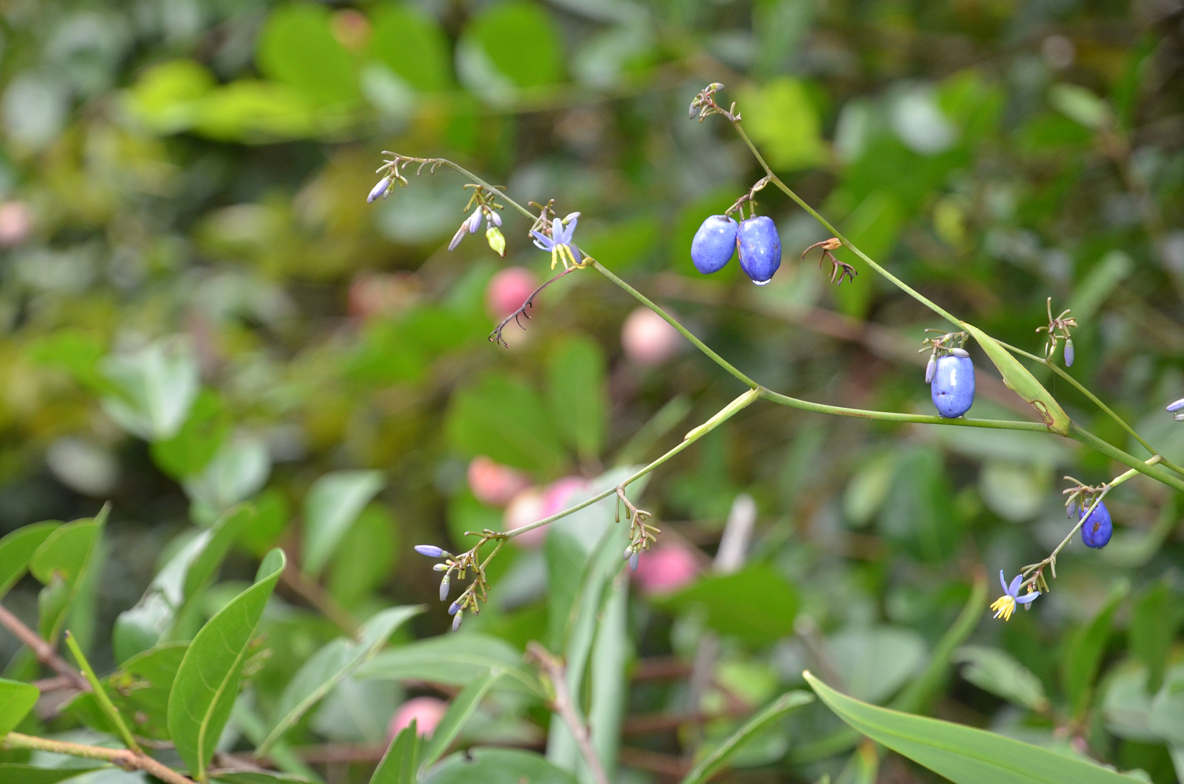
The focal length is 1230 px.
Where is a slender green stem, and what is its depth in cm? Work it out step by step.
Pixel: (102, 694)
Opposite edges: (66, 631), (137, 753)
Apparent size = sqrt((137 - 66)**2 + (753 - 631)**2) = 141 px
Physical size ~ 2.5 cm
Distance from the camera = focal length * physical size / apparent size = 1230 * 2.5 / 141 = 21.8 cm
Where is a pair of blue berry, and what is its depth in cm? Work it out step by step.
Pixel: (740, 240)
Opposite edges: (692, 241), (780, 250)
Apparent size = sqrt((780 - 692)**2 + (250 - 241)**2) = 88 px
Physical size ~ 1.5 cm
Distance from the camera = focal length * physical size / apparent size = 1230 * 1.5 / 88 = 21.0 cm
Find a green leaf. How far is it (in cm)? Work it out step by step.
Pixel: (451, 662)
Opposite edges: (359, 667), (536, 679)
Apparent size = sqrt((536 - 359)**2 + (679 - 667)**2) = 177 px
Physical size ~ 3.9 cm
Distance from the camera = focal length * physical size / apparent size = 1230 * 3.9 / 177 = 27.1 cm
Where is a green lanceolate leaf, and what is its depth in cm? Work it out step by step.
Pixel: (333, 669)
Opposite edges: (255, 752), (422, 606)
Apparent size = sqrt((422 - 255)**2 + (752 - 606)**2) = 222 px
Physical size ~ 4.6 cm
Distance from the camera = focal length * physical size / apparent size = 1230 * 4.6 / 222 = 25.5 cm
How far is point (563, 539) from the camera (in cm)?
28.5
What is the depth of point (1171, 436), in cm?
34.5
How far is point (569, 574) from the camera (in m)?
0.279
